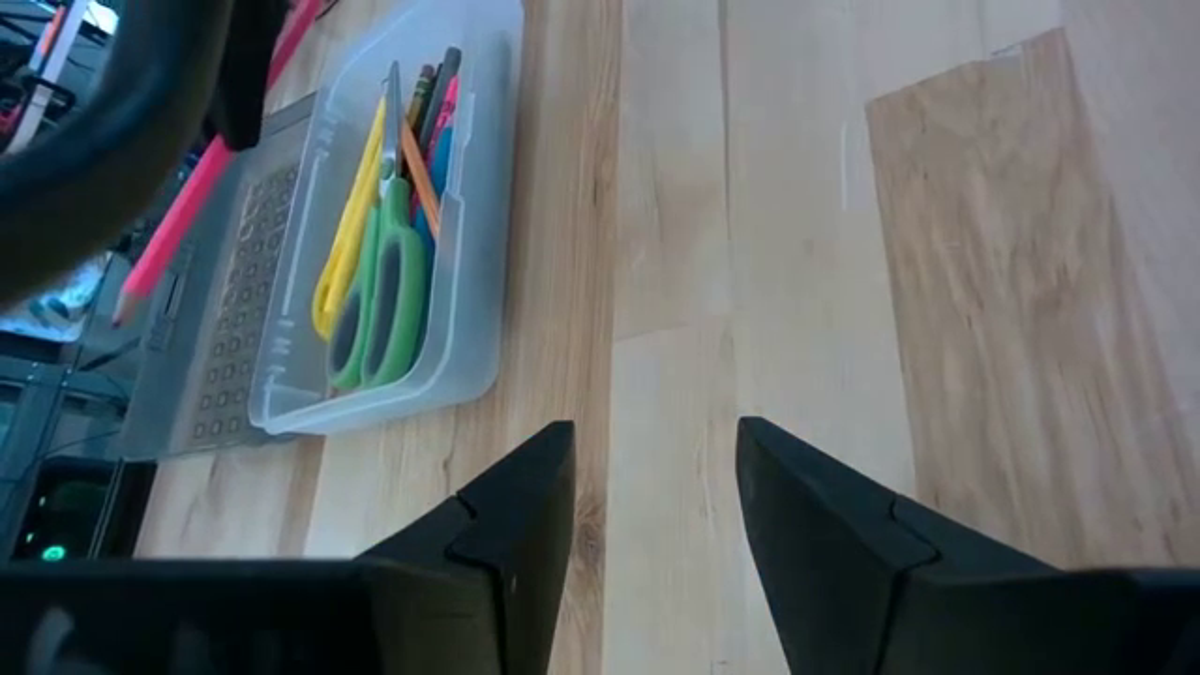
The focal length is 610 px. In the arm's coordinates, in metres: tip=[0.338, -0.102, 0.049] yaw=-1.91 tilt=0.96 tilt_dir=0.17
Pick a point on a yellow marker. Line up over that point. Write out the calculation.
Yellow marker: at (357, 224)
Spot straight below the gripper: (782, 502)
Error right in the image ≈ -0.192 m
Error up in the image ≈ 0.157 m
Image right, in the arm's axes = (cos(yaw), sin(yaw)) = (cos(-1.91), sin(-1.91)) = (-0.333, -0.943)
Image up, in the arm's axes = (-sin(yaw), cos(yaw)) = (0.943, -0.333)
Move = error right × image right + error up × image up = -0.192 × (-0.333, -0.943) + 0.157 × (0.943, -0.333) = (0.212, 0.129) m
Target = tip + move = (0.338, -0.102) + (0.212, 0.129) = (0.550, 0.027) m
Distance to move = √(0.212² + 0.129²) = 0.248 m
Lined up already (within 0.02 m)? 0.248 ≥ 0.02, so no
